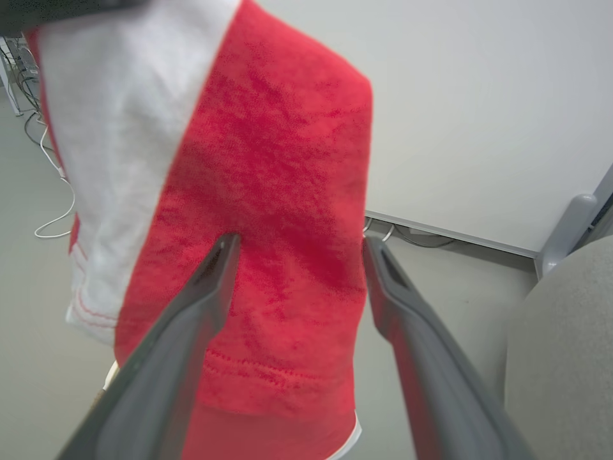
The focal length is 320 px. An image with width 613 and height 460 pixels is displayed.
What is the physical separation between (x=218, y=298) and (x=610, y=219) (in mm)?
773

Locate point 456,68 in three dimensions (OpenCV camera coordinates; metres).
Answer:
(0.257, -0.277, 0.527)

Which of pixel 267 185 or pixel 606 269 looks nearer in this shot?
pixel 267 185

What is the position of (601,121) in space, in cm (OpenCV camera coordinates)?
(47.9, -17.6, 48.9)

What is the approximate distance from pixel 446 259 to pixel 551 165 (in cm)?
30.3

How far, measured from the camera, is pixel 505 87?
0.516 m

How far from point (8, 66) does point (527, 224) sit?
2208 millimetres

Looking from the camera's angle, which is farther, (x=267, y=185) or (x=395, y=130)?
(x=395, y=130)

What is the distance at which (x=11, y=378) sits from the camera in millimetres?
552

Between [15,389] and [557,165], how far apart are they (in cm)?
106.9

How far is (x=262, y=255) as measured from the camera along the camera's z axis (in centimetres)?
11.4

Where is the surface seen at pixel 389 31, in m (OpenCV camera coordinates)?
(0.144, -0.345, 0.534)

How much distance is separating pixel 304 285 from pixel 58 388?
669mm

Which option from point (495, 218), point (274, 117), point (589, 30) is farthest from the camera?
point (495, 218)

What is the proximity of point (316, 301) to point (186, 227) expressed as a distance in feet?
0.183

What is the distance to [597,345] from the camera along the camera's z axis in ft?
0.918

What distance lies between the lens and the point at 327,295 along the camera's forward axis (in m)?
0.122

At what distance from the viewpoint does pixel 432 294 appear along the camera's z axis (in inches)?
27.28

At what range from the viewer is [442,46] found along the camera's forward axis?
1.697ft

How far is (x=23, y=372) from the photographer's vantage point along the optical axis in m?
0.559

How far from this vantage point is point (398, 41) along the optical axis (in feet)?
1.767

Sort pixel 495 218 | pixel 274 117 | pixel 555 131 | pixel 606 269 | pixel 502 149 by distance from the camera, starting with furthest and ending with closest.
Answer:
pixel 495 218 → pixel 502 149 → pixel 555 131 → pixel 606 269 → pixel 274 117

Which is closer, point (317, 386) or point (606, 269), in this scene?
point (317, 386)
